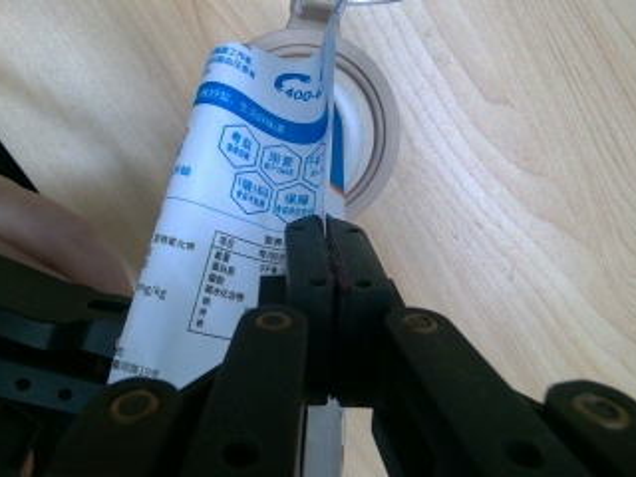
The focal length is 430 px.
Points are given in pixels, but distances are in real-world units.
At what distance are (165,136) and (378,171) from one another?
13.7cm

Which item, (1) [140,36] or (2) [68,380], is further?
(1) [140,36]

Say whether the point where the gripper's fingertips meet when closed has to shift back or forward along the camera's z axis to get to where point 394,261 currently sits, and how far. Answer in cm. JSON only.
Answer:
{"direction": "forward", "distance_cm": 16.4}

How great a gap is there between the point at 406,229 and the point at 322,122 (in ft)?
0.461

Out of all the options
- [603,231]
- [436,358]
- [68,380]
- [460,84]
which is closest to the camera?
[436,358]

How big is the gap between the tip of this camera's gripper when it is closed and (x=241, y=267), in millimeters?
23

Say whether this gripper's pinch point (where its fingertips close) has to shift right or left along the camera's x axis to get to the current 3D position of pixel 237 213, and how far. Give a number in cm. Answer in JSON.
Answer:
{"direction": "left", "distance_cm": 2.4}

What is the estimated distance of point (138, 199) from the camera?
24.9cm

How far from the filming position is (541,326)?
0.298 meters

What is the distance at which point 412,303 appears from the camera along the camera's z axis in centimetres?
28.3

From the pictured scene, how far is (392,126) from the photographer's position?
17.5 cm

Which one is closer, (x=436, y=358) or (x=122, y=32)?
(x=436, y=358)

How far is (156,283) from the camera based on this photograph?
0.096m

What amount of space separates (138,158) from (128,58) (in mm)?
56

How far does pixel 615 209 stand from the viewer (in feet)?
0.957

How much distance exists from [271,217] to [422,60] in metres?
0.177

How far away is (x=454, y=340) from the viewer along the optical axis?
0.072 m

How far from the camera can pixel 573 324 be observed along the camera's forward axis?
301mm

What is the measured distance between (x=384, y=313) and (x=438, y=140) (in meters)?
0.208

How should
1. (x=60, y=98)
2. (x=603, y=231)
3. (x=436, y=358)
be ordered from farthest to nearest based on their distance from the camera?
(x=603, y=231) → (x=60, y=98) → (x=436, y=358)

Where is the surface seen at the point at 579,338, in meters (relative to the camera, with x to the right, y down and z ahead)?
(0.176, 0.068, 0.304)

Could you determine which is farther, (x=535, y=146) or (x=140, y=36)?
(x=535, y=146)

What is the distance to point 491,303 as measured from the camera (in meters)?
0.291

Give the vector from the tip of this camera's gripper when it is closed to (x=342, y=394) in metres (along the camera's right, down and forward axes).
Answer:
(0.005, 0.023, -0.025)

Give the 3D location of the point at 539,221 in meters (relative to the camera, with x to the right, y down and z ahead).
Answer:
(0.141, -0.011, 0.286)

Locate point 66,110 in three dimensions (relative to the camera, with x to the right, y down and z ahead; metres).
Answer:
(-0.144, -0.074, 0.236)

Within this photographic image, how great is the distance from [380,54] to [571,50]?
11.7cm
